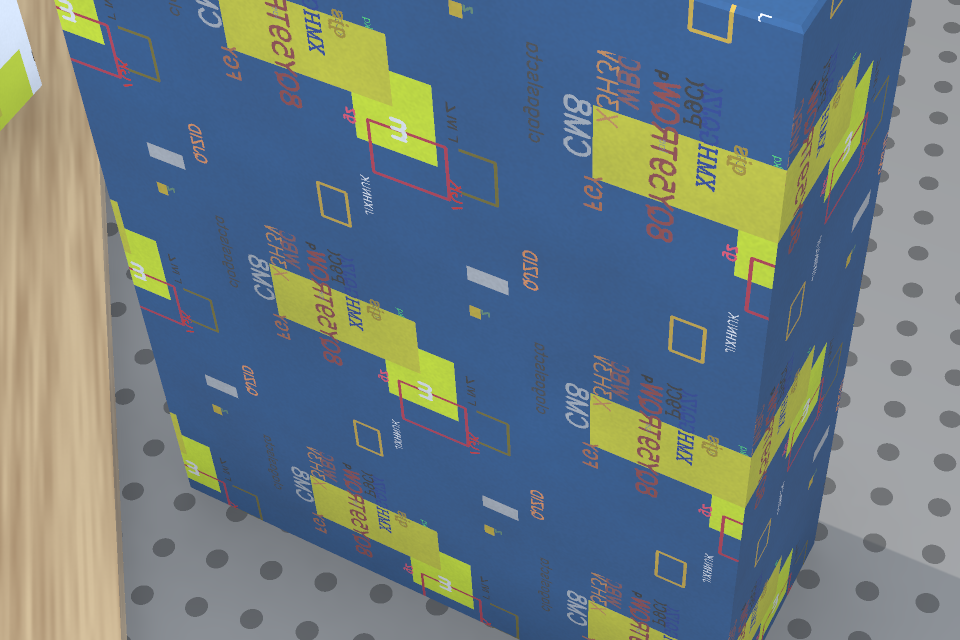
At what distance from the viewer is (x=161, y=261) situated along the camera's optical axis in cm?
39.4

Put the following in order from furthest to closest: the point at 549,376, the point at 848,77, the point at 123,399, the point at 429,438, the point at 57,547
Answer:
1. the point at 123,399
2. the point at 57,547
3. the point at 429,438
4. the point at 549,376
5. the point at 848,77

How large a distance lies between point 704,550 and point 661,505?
0.045ft

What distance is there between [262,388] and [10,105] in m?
0.187

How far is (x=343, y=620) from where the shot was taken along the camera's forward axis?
0.440 meters

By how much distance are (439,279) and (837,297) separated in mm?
80

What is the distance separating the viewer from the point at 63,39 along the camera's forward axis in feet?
1.893

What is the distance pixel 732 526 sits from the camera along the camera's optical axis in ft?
1.159

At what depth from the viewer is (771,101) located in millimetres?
269

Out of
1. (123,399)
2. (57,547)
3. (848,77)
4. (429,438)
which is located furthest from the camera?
(123,399)

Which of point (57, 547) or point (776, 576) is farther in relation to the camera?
point (57, 547)

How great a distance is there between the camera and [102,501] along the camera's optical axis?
1.497 feet

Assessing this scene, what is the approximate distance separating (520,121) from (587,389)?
0.066 m

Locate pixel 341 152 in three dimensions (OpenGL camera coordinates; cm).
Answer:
(-2.6, 3.1, -33.3)

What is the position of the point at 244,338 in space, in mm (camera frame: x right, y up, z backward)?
(-53, -4, -399)

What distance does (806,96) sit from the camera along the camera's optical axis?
272 millimetres

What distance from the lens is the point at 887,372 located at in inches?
19.06

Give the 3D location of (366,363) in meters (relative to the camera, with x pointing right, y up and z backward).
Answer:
(-0.024, -0.009, -0.380)

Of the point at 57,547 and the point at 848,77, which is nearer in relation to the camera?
the point at 848,77

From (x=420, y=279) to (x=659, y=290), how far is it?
0.055 metres

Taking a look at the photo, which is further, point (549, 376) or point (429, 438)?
point (429, 438)

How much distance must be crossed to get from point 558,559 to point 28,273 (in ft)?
0.645

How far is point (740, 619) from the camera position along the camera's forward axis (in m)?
0.389
